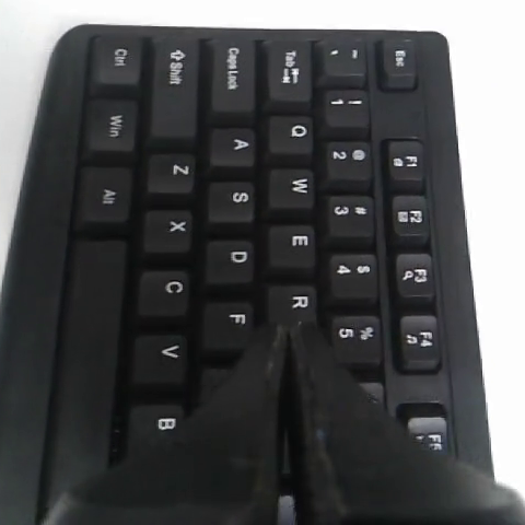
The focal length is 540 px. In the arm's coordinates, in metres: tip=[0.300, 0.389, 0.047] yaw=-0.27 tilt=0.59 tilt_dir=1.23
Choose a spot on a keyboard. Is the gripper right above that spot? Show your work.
Keyboard: at (183, 97)
Spot straight below the gripper: (277, 388)
Error right in the picture ≈ -0.031 m
Error up in the picture ≈ 0.089 m
Picture right, in the arm's axes = (cos(yaw), sin(yaw)) = (cos(-0.27), sin(-0.27)) = (0.964, -0.267)
Picture up, in the arm's axes = (-sin(yaw), cos(yaw)) = (0.267, 0.964)
Move = error right × picture right + error up × picture up = -0.031 × (0.964, -0.267) + 0.089 × (0.267, 0.964) = (-0.006, 0.094) m
Target = tip + move = (0.300, 0.389) + (-0.006, 0.094) = (0.294, 0.483) m
Distance to move = √((-0.006)² + 0.094²) = 0.094 m
Lined up (within 0.02 m)? 0.094 ≥ 0.02, so no
